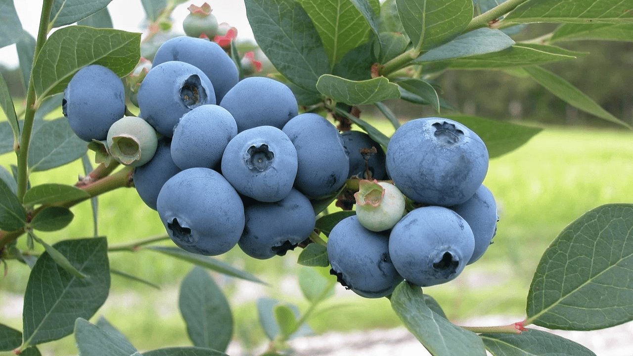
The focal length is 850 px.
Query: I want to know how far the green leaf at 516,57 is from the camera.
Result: 6.5 in
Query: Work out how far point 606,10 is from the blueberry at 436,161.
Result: 1.9 in
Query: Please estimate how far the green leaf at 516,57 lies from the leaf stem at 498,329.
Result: 2.1 in
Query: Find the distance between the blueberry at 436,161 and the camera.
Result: 5.7 in
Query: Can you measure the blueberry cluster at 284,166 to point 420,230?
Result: 1.0 in
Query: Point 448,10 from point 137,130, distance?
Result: 2.4 in
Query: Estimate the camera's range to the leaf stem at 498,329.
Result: 6.4 in
